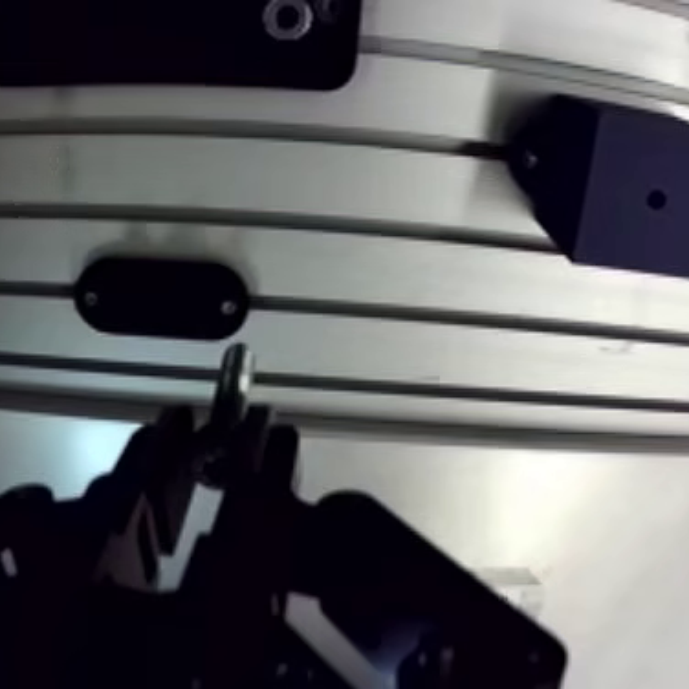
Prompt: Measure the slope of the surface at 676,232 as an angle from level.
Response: 2°

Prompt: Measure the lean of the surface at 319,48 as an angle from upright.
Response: 81°

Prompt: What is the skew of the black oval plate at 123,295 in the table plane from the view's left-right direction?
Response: 5°

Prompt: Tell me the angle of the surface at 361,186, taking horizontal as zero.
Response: 0°

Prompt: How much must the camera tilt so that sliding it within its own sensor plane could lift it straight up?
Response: 66°

